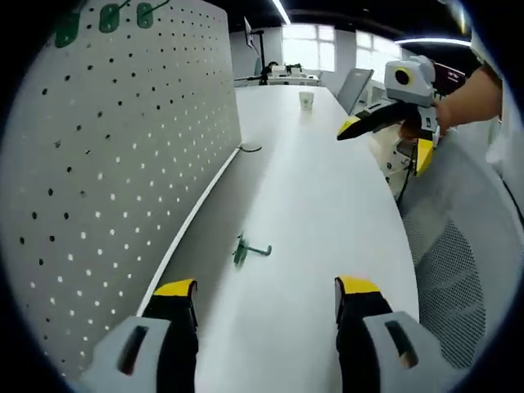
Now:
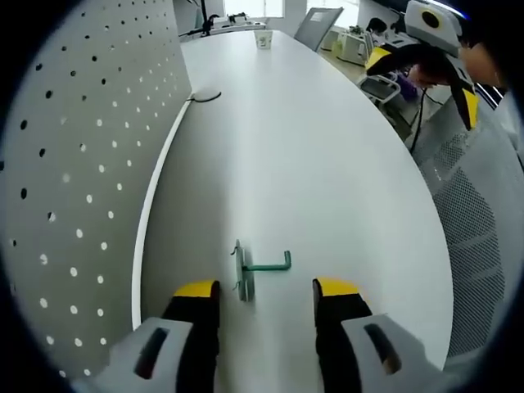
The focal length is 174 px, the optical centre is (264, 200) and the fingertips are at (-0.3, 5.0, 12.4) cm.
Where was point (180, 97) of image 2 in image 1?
[231, 143]
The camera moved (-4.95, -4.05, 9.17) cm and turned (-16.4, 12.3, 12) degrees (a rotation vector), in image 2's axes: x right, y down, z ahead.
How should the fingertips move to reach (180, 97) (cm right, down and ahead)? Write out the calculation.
Match in image 1: (231, 143)
Lens distortion: too large to triangulate
Depth by eye ≈ 21.5 cm
Right of the camera ≈ -13.4 cm
Down from the camera ≈ -16.4 cm
From the fingertips = (right, down, depth) − fingertips = (-13.4, -16.4, 21.5) − (-0.3, 5.0, 12.4) = (-13.1, -21.4, 9.1) cm
Would the fingertips close on that exact spot? no
